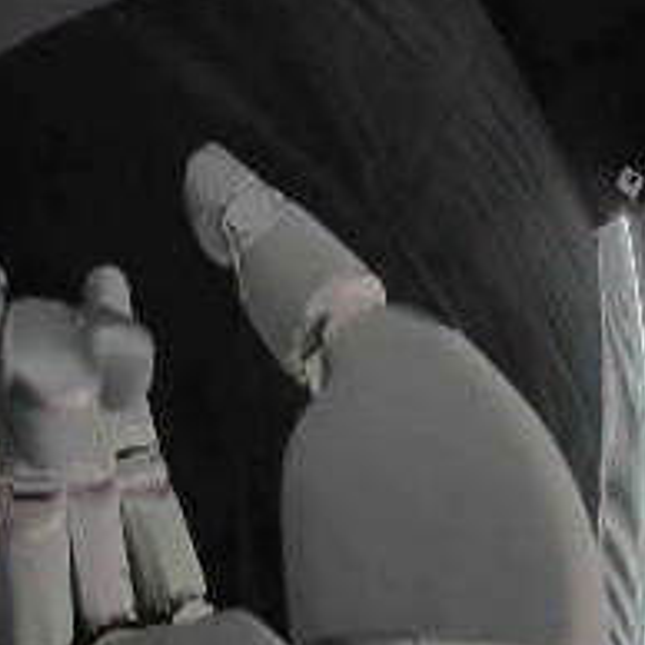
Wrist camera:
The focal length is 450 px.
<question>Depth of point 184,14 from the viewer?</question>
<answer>0.920 m</answer>
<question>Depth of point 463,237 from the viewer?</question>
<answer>1.460 m</answer>
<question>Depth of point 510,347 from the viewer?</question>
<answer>1.496 m</answer>
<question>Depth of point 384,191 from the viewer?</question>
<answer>1.217 m</answer>
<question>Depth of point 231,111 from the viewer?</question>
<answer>0.932 m</answer>
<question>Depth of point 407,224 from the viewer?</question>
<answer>1.250 m</answer>
